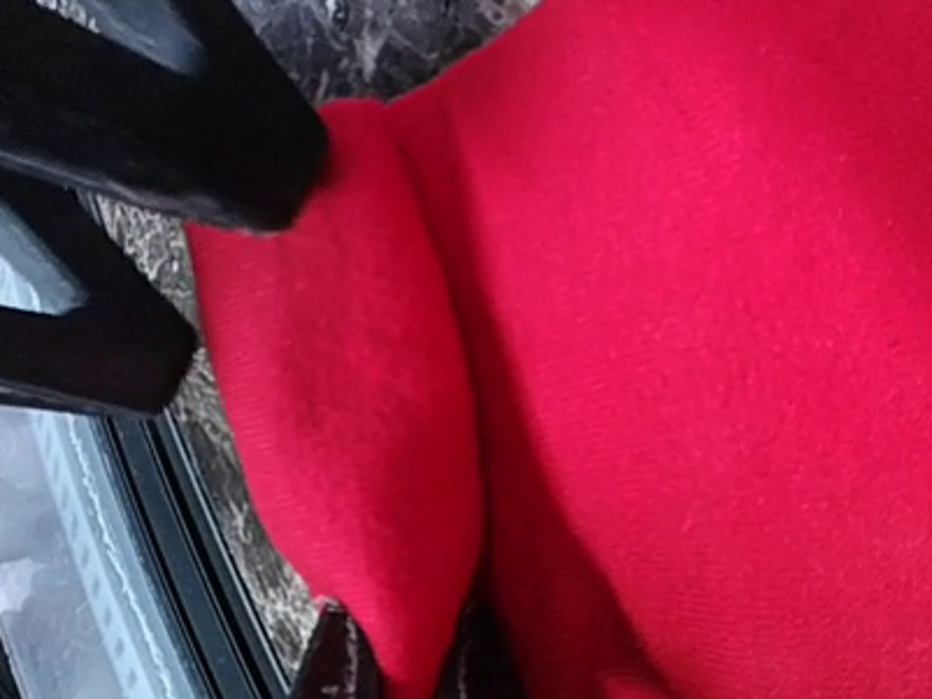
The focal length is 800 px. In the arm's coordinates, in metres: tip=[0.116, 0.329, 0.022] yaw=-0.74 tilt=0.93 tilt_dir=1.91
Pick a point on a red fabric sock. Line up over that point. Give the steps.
Red fabric sock: pixel (728, 319)
Spot straight below the gripper: (478, 601)
Offset right in the picture ≈ 0.026 m
Offset up in the picture ≈ 0.036 m
Picture right, in the arm's axes = (cos(yaw), sin(yaw)) = (cos(-0.74), sin(-0.74)) = (0.738, -0.674)
Picture up, in the arm's axes = (-sin(yaw), cos(yaw)) = (0.674, 0.738)
Move = offset right × picture right + offset up × picture up = 0.026 × (0.738, -0.674) + 0.036 × (0.674, 0.738) = (0.043, 0.009) m
Target = tip + move = (0.116, 0.329) + (0.043, 0.009) = (0.159, 0.338) m
Distance to move = √(0.043² + 0.009²) = 0.044 m
Lined up already (within 0.02 m)? 0.044 ≥ 0.02, so no
